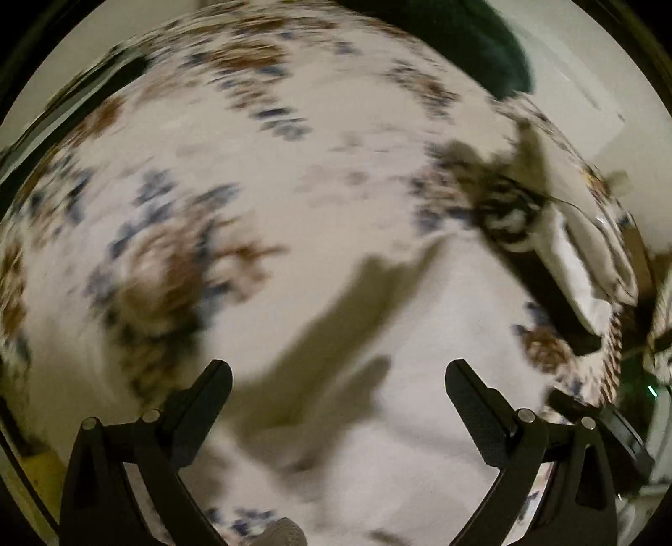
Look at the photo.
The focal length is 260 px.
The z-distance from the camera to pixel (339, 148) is 280 mm.
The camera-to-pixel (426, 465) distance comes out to 201 mm.
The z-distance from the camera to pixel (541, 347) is 277 mm.
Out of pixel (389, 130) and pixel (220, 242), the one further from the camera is pixel (389, 130).
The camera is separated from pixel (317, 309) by 221 mm.
